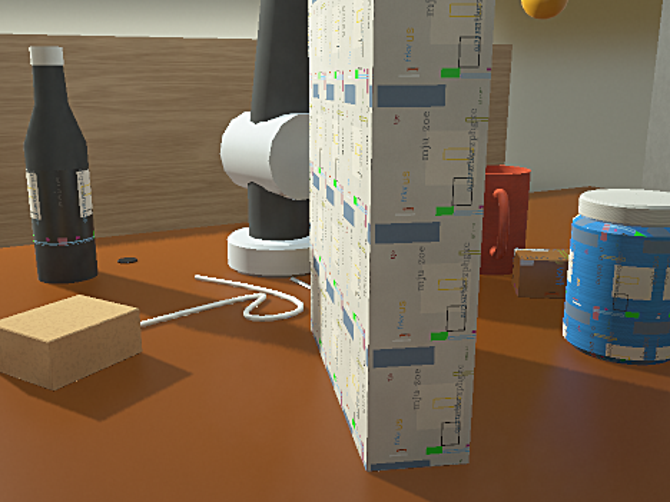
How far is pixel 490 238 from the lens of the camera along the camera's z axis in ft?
2.354

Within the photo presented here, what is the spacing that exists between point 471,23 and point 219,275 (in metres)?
0.466

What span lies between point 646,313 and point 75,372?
0.394 meters

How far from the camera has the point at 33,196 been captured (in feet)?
2.211

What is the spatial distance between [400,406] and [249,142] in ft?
1.357

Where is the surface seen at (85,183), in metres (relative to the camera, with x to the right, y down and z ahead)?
(-0.252, -0.068, 0.689)

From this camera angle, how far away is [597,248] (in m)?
0.492

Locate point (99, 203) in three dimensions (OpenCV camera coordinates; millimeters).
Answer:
(-388, -78, 1125)

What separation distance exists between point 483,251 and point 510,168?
108mm

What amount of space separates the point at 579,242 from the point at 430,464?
0.736ft

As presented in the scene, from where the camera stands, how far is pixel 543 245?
2.817 feet

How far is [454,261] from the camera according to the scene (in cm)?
34.0

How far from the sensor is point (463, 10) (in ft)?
1.024

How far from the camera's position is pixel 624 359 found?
0.496 meters

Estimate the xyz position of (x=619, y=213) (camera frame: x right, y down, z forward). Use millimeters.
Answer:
(194, -25, 480)

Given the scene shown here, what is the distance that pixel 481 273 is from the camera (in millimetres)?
728

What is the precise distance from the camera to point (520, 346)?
533 millimetres
